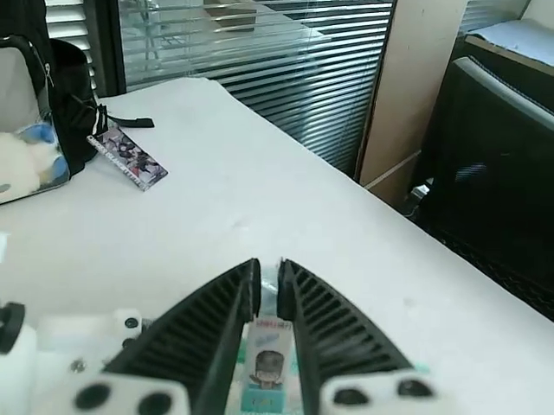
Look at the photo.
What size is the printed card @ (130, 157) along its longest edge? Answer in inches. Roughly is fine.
4
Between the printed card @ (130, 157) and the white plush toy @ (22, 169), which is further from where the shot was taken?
printed card
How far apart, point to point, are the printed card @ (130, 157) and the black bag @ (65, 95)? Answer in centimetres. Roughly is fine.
10
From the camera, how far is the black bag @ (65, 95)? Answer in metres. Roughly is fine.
0.45
